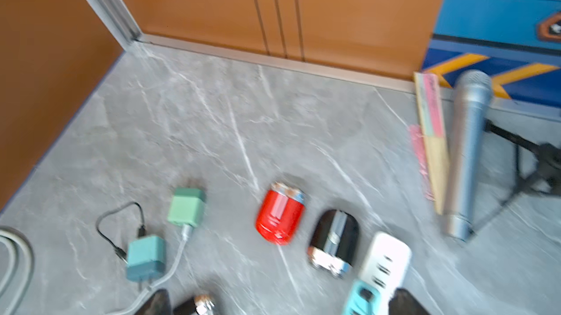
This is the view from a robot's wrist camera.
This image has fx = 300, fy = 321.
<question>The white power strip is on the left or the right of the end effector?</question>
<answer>right</answer>
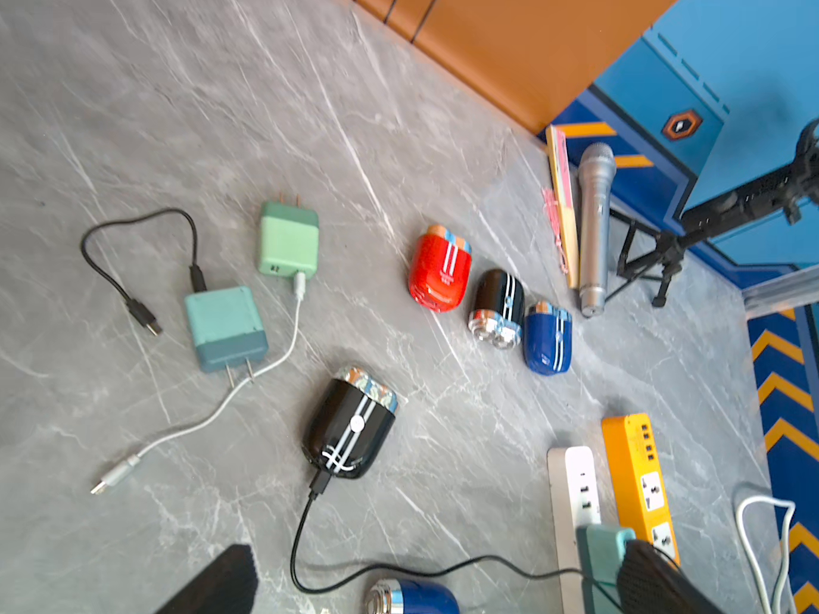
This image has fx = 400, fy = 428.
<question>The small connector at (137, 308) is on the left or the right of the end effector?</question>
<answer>left</answer>
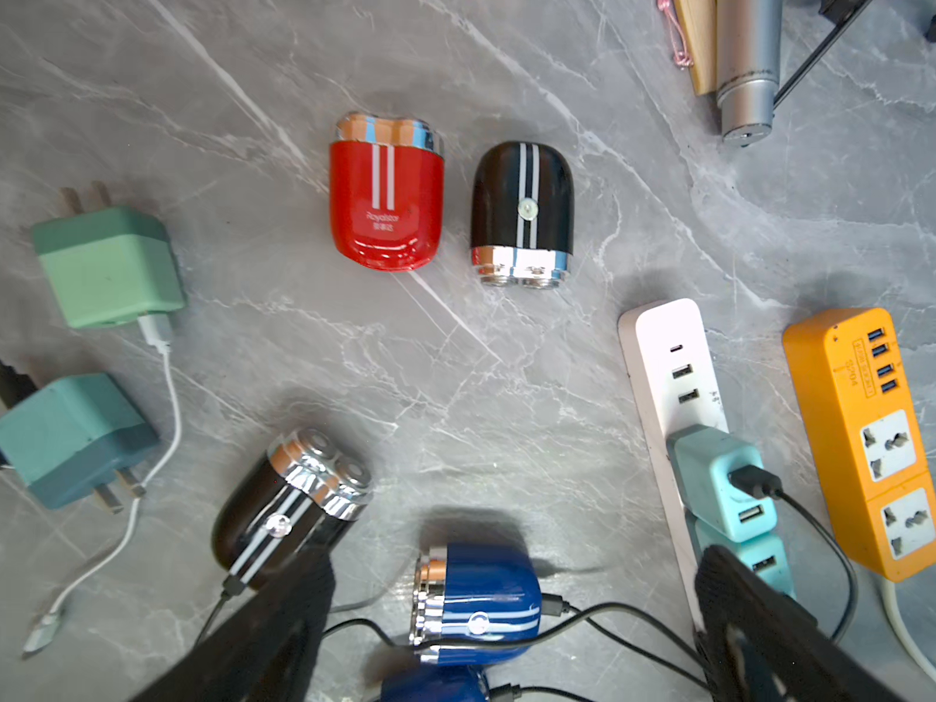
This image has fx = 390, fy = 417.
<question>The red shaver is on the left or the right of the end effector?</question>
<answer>left</answer>
